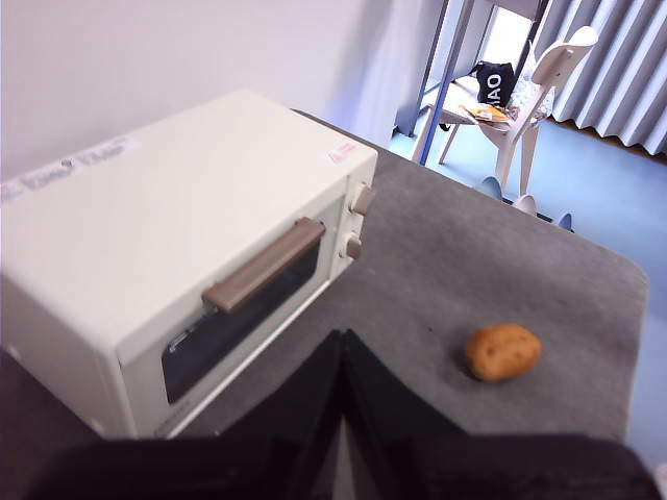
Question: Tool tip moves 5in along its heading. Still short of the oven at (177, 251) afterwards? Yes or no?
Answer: yes

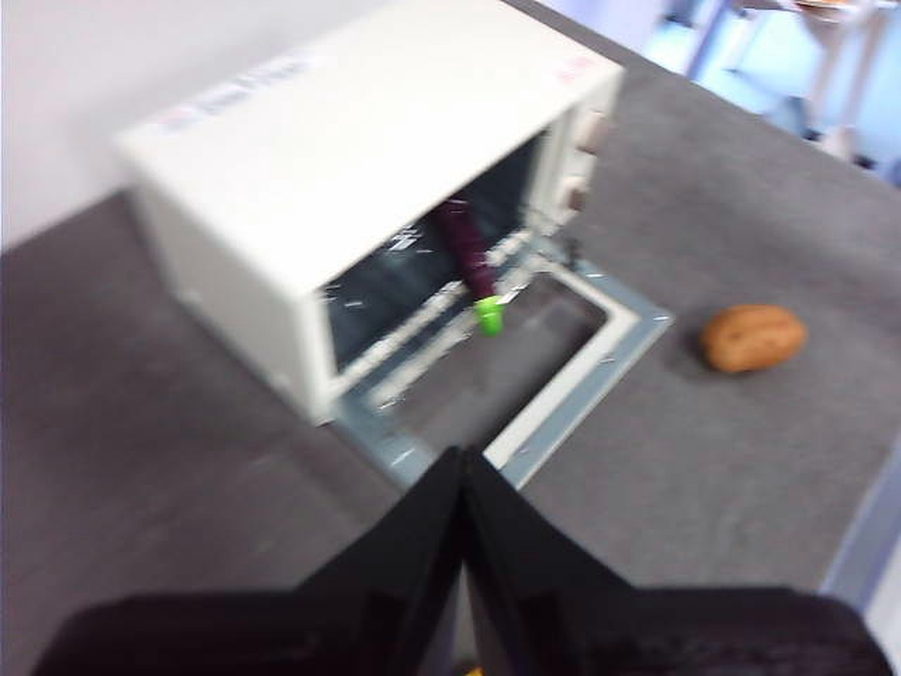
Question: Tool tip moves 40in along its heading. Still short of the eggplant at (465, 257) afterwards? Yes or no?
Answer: no

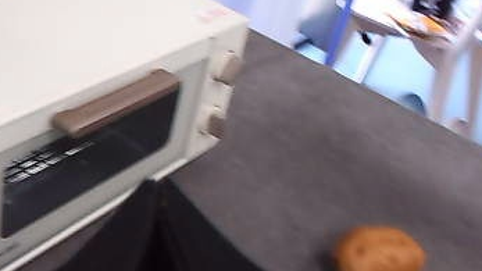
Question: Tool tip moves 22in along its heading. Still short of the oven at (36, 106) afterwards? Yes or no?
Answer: no

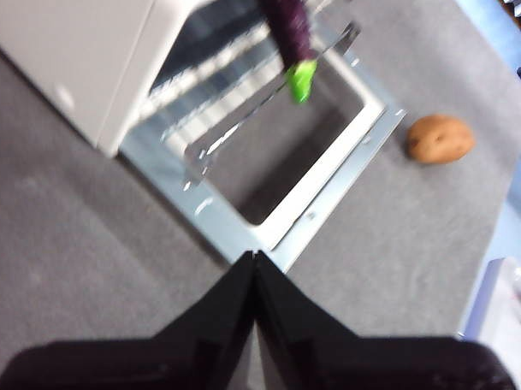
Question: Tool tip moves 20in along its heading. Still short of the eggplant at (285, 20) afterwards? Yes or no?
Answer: no

